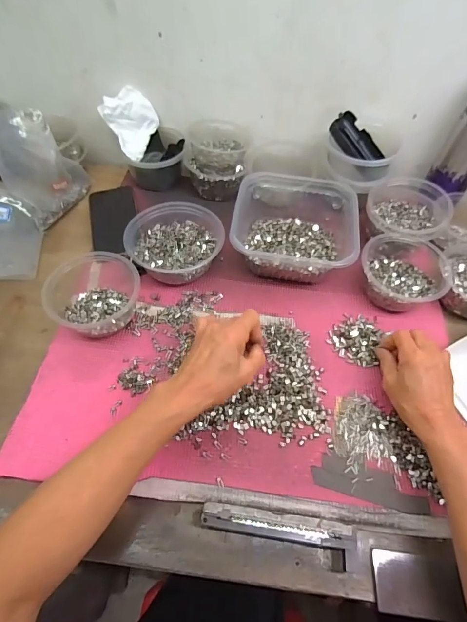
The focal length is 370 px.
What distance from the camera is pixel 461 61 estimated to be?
0.513 m

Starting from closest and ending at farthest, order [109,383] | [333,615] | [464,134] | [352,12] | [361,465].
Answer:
[361,465], [109,383], [352,12], [464,134], [333,615]

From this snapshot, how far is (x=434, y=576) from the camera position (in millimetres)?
360

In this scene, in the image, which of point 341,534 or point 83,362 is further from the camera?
point 83,362

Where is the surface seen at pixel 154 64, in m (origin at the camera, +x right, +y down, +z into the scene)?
(-0.121, -0.381, 0.564)

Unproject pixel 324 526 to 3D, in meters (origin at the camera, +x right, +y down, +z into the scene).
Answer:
(0.088, 0.209, 0.354)

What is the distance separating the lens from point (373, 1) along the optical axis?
19.09 inches

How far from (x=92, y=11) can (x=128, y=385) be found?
533mm

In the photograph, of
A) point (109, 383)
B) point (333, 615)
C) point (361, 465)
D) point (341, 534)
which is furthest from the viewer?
point (333, 615)

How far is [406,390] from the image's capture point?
0.389m

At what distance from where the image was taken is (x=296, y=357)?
1.535 ft

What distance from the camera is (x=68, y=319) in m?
0.469

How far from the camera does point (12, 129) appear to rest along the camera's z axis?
52.2 centimetres

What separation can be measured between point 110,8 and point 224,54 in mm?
169

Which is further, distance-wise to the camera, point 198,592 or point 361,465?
point 198,592

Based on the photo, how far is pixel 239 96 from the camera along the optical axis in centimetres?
59.3

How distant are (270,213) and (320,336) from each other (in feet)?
0.756

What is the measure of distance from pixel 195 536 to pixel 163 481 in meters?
0.063

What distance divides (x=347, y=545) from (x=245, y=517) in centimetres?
9.9

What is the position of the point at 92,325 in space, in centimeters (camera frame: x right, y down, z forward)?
(-17.7, 1.9, 45.8)

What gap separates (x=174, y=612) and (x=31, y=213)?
60.7 cm

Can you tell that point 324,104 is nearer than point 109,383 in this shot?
No

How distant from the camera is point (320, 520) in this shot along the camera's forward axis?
356mm
